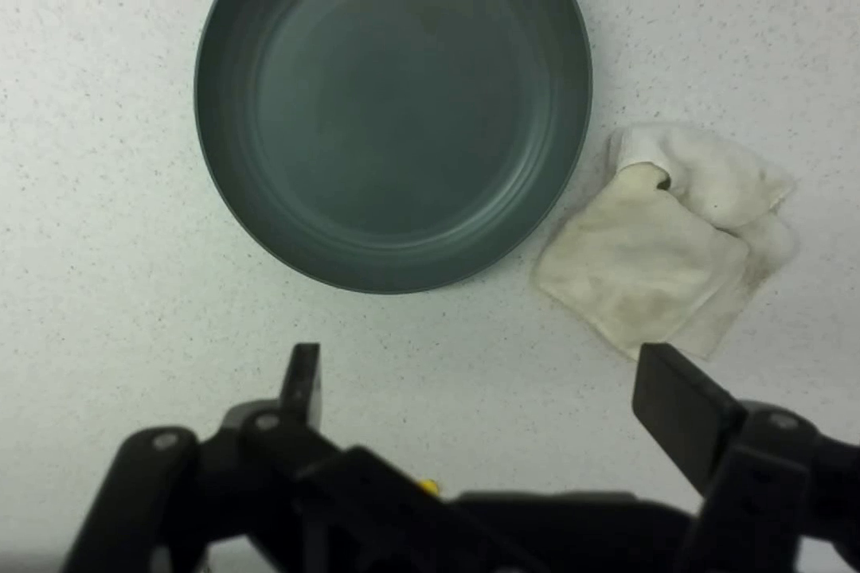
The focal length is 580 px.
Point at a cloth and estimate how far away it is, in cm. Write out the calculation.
Location: (646, 263)
Edge pixels: (613, 346), (735, 142)
Apparent size = √((735 - 613)² + (346 - 142)²) = 238 px
Physical size ≈ 17.3 cm
Depth = focal length · physical size / apparent size = 580 · 17.3 / 238 = 42.2 cm
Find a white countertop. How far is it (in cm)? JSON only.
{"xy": [48, 198], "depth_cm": 43.4}
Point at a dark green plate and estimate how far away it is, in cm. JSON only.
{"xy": [400, 127], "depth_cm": 40.6}
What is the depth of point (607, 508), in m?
0.093
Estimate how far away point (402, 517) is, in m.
0.083
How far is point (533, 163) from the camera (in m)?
0.408
